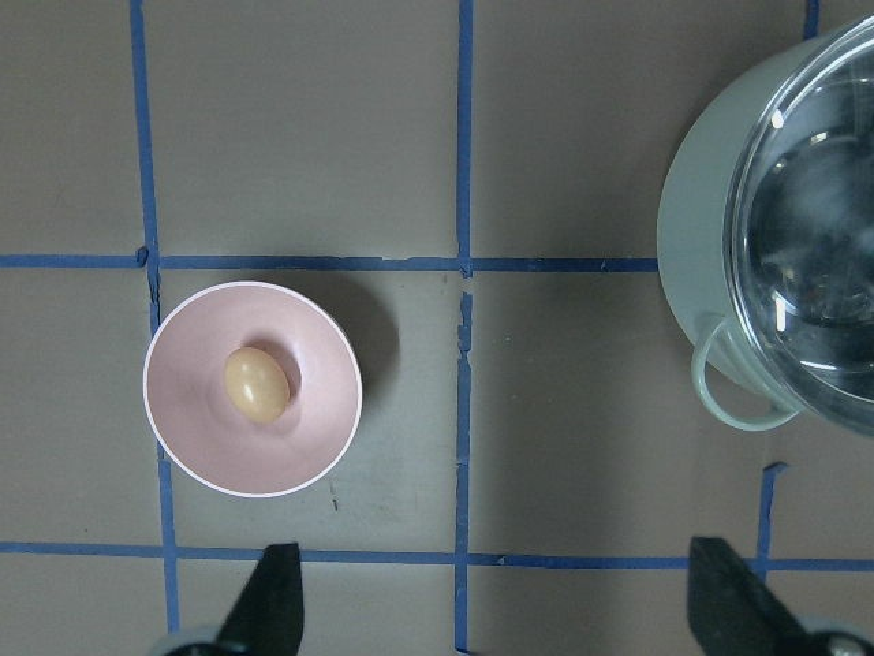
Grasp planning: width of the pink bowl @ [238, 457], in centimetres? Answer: 14.6 cm
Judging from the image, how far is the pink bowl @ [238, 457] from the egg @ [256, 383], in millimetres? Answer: 56 mm
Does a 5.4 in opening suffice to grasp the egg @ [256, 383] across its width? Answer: yes
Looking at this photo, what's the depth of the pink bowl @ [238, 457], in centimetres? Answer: 46.1 cm
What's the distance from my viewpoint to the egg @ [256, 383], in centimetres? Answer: 45.6 cm
